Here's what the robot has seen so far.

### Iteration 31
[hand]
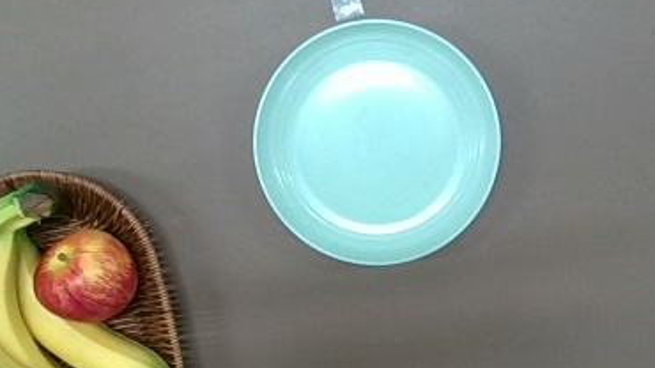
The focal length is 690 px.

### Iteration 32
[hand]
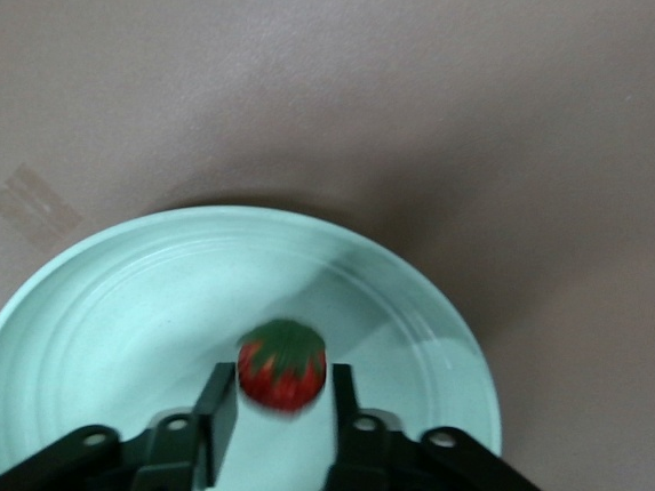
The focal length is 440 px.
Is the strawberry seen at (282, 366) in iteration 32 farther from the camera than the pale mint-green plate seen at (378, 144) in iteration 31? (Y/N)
N
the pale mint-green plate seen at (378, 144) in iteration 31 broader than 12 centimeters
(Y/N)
Y
